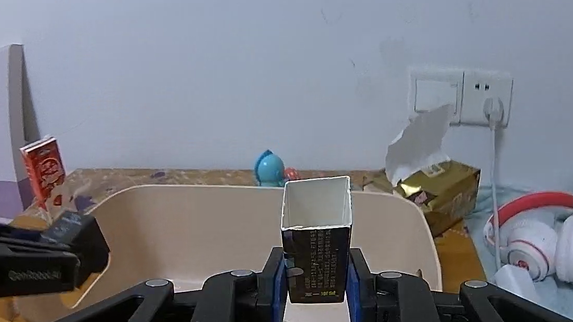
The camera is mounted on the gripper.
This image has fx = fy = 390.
Query: If the gripper ignored the item closer to the image's bottom edge, which of the gold tissue pack or the wall socket would it pick? Return JSON.
Result: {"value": "the wall socket"}
Query: In a top-to-bottom list of what's in the photo, would the gold tissue pack be placed after the wall socket? Return JSON.
Result: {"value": "yes"}
Query: After a top-bottom mirror of this image, would the wall socket sit in the right or left half? Return JSON.
Result: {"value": "right"}
Query: Going by the picture, should the wall socket be shifted left or right to make it less off-centre? Return JSON.
Result: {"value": "left"}
